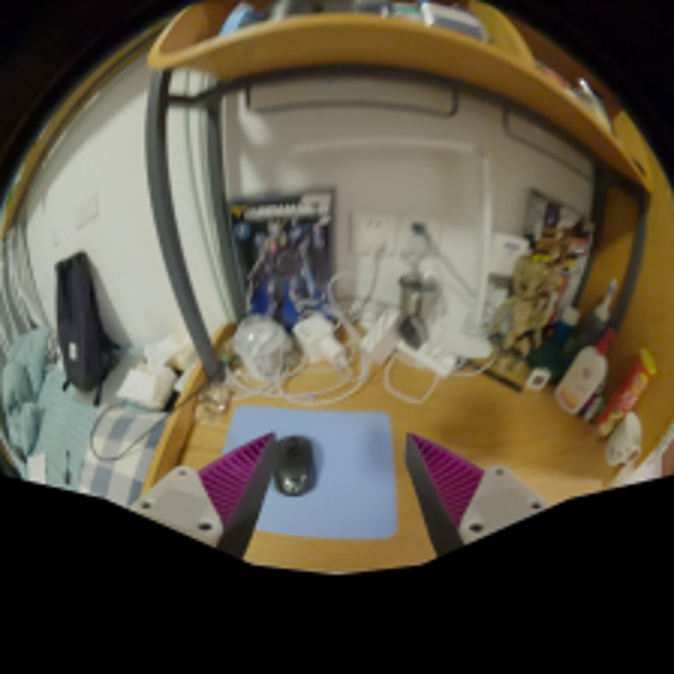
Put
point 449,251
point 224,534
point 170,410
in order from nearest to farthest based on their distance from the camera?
point 224,534
point 449,251
point 170,410

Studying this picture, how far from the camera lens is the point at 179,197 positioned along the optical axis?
443mm

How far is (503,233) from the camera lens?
45.8 centimetres

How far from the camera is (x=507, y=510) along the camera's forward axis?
0.064 meters

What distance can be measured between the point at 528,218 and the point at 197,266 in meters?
0.777

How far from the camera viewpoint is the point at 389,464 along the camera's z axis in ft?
1.146

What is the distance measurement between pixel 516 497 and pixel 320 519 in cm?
30.1

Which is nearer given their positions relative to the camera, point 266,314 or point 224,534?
point 224,534

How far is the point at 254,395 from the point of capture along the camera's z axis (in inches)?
18.02

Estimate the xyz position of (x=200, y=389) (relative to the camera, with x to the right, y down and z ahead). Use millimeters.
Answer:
(-253, 98, 431)

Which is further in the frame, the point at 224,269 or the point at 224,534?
the point at 224,269

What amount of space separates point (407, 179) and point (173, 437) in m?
0.616

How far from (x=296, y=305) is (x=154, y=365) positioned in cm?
41.6

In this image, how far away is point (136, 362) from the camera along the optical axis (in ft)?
2.337

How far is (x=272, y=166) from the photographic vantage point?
422 mm

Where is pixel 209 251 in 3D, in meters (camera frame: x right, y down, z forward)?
(-0.279, -0.185, 0.503)

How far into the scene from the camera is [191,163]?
370mm

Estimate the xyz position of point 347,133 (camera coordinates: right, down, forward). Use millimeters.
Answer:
(18, -367, 372)

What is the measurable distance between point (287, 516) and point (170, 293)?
2.103 ft

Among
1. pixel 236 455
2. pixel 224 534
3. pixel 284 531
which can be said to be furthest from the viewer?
pixel 284 531

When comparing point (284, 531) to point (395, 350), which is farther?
point (395, 350)

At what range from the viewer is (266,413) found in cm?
42.7

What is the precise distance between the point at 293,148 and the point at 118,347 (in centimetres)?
97.7
